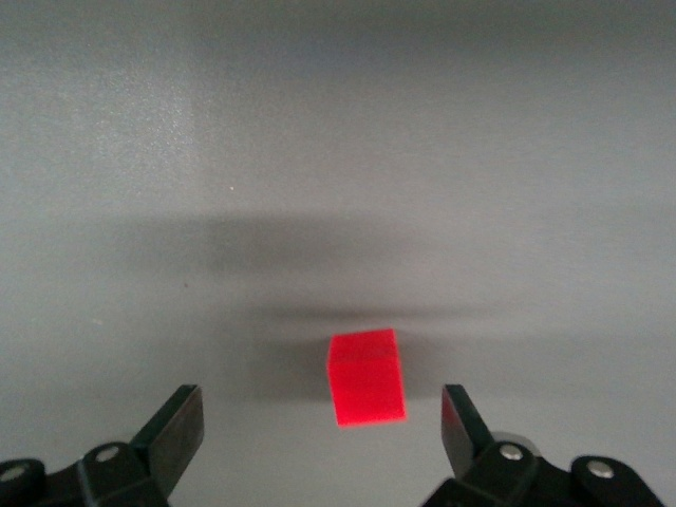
**Please work out how wide the red cube is.
A: 0.035 m
B: 0.071 m**
A

